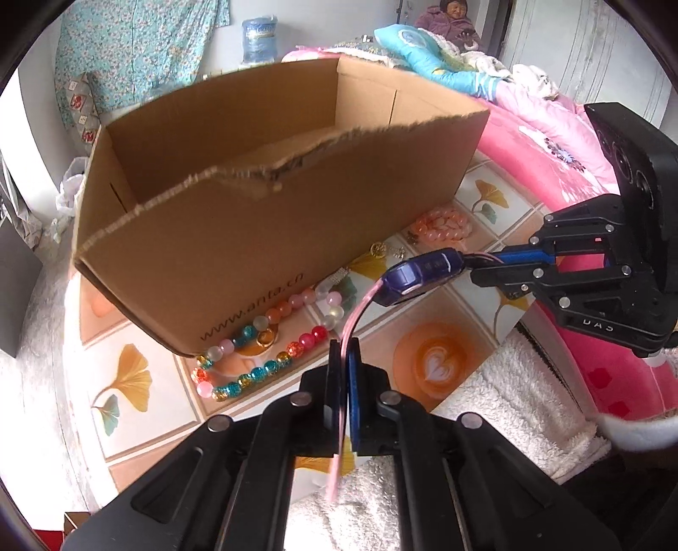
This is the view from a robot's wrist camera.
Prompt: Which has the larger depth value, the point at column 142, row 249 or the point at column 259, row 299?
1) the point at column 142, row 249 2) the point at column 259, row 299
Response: 2

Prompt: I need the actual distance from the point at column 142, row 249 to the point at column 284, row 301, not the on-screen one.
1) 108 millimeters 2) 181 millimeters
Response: 1

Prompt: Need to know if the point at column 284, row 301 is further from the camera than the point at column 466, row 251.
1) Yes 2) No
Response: 2

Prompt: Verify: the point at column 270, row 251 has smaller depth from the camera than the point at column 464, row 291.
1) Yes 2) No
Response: 1

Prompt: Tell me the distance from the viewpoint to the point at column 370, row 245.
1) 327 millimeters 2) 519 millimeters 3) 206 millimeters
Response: 3

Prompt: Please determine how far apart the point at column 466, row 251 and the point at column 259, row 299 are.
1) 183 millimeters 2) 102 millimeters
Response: 1

